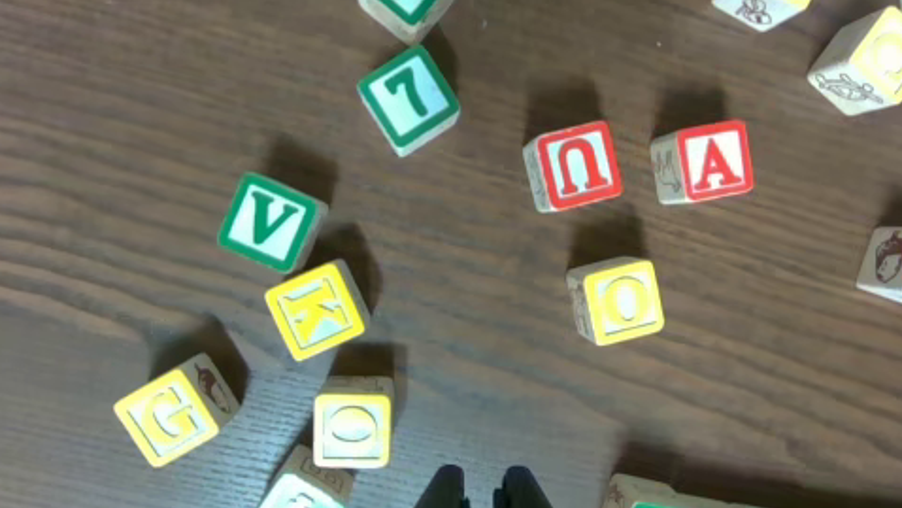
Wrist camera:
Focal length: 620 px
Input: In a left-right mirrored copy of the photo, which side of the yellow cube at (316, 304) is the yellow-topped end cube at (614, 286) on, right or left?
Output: Left
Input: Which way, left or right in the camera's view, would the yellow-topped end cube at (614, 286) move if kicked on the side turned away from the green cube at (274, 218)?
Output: Left
